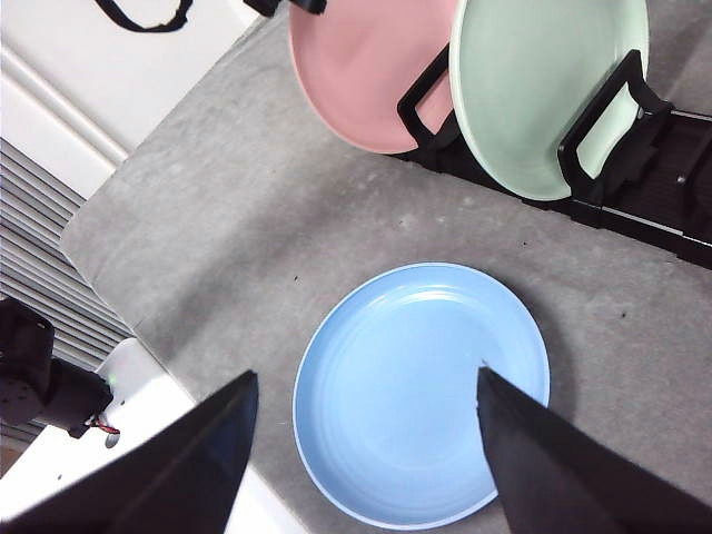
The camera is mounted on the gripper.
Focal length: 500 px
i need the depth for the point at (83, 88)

1.364 meters.

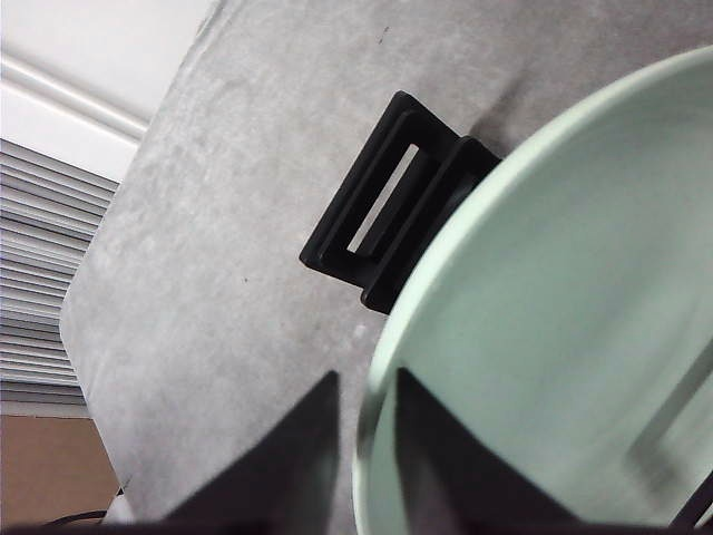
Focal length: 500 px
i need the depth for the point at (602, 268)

0.149 meters.

